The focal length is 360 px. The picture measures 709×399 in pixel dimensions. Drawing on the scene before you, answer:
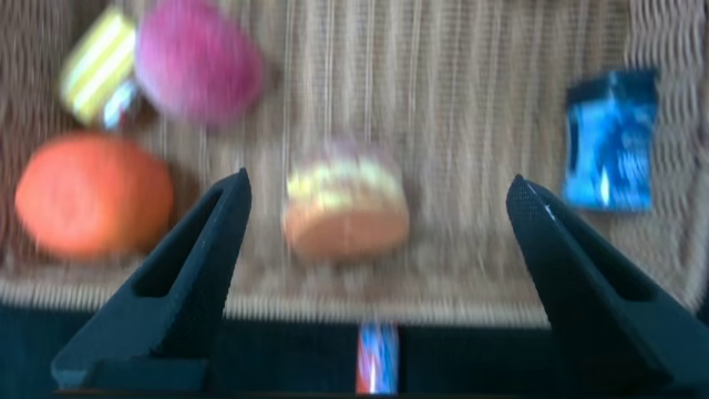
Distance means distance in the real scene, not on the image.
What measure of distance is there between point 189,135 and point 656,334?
0.866 ft

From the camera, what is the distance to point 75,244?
0.622 feet

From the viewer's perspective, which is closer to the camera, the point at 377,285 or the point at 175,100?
the point at 175,100

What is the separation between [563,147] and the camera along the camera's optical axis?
0.255m

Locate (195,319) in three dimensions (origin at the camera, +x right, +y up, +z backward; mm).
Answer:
(-36, -27, -83)

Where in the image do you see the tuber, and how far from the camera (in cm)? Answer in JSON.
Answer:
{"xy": [346, 211], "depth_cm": 19.0}

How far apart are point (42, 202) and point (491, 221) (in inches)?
10.66

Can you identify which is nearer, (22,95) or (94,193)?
(94,193)

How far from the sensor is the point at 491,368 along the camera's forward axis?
266mm

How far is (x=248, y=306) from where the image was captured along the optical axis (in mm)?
193

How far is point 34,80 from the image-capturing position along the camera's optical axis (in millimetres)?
216

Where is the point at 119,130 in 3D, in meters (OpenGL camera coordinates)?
(-0.160, 0.050, -0.246)

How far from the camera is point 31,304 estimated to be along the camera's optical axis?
261mm

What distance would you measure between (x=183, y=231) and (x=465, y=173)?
0.207m

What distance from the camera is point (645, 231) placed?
22.5 centimetres

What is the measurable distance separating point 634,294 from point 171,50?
0.211 m

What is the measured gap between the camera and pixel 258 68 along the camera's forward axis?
8.77 inches
